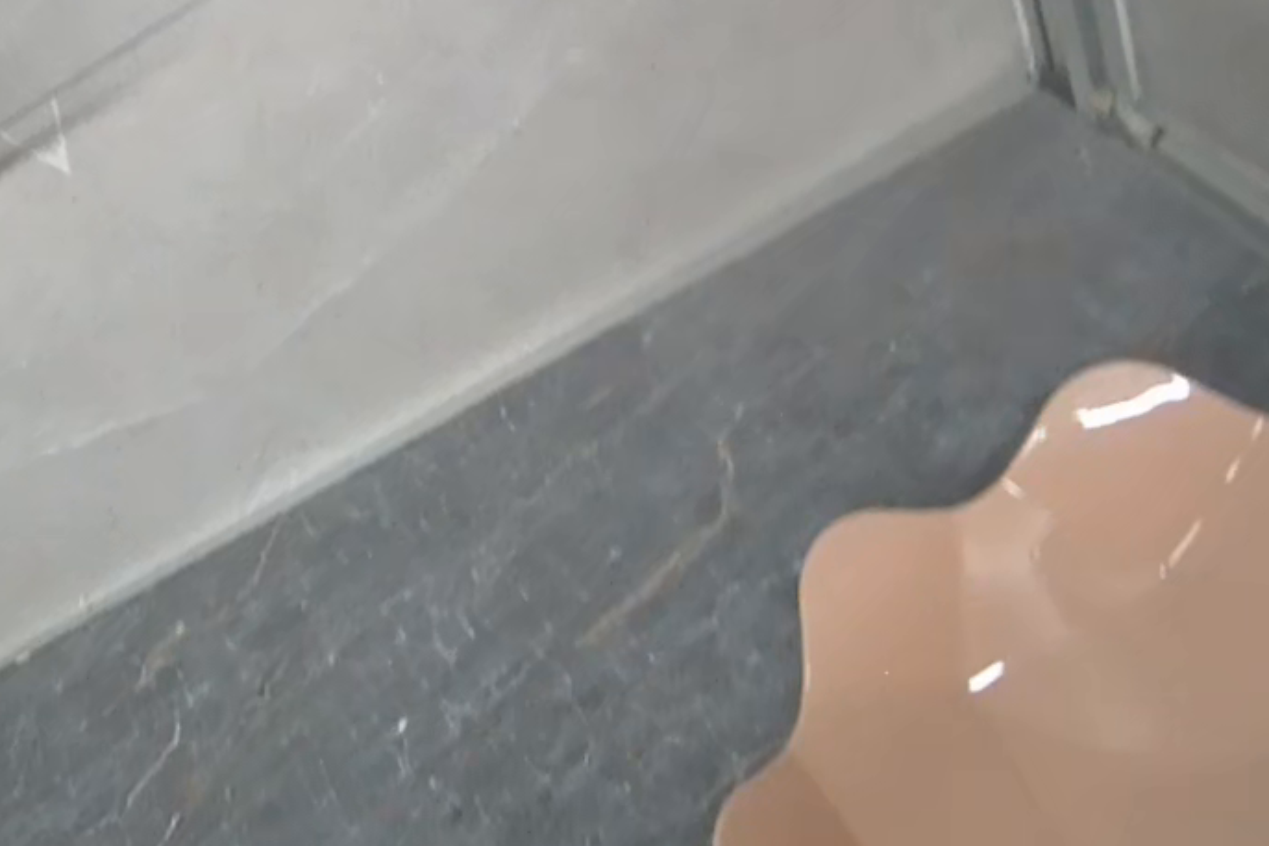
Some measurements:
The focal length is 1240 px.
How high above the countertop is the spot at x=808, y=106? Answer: Approx. 1.1 inches.
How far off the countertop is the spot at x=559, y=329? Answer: Approx. 0.0 inches.
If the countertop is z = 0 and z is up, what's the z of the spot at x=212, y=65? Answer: Approx. 7.7 inches.
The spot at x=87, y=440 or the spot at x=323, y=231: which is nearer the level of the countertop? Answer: The spot at x=87, y=440.
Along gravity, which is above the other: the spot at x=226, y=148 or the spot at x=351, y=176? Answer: The spot at x=226, y=148.
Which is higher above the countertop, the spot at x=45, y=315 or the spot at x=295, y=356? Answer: The spot at x=45, y=315.
